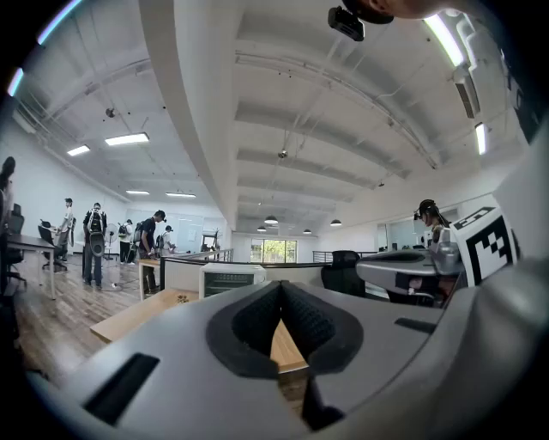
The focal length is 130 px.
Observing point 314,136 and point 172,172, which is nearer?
point 314,136

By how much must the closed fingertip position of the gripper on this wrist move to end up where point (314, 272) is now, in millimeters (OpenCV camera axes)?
(363, 505, 1103)

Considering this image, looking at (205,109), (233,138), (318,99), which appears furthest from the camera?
(233,138)

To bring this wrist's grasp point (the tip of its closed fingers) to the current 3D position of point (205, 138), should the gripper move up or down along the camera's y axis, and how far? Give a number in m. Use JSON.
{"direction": "up", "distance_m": 0.936}

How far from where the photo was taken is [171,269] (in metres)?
0.894

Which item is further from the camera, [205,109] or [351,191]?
[351,191]

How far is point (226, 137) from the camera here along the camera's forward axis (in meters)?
2.004

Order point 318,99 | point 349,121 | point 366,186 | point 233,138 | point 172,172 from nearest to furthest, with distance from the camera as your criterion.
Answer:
point 318,99 < point 349,121 < point 233,138 < point 172,172 < point 366,186

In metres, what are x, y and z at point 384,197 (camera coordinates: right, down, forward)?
(4.224, -0.790, 4.209)

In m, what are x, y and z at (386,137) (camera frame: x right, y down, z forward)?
(2.643, -1.926, 2.281)

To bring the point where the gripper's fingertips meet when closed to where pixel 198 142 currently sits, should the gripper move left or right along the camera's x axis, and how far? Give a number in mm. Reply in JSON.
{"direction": "left", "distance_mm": 814}

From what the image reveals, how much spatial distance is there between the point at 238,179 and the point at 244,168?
2.304ft

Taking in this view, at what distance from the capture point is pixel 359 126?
7.223 ft

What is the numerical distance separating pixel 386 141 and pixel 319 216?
4.386 m

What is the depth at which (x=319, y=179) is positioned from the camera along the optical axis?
4.394 m

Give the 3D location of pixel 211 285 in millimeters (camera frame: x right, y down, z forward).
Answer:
(-432, 449, 735)

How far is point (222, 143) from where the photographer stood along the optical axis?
1.907m

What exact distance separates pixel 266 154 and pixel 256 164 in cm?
43.8

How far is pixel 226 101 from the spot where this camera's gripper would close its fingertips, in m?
2.300

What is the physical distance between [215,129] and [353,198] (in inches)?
233.35

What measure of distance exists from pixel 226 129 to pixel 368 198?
5622 mm

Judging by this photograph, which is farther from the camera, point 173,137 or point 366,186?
point 366,186

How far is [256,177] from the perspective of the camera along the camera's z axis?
444.2 centimetres

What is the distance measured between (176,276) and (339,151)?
4087mm

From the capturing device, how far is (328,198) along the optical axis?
531.5 centimetres

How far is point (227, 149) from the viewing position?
7.713ft

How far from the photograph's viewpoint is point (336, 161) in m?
3.560
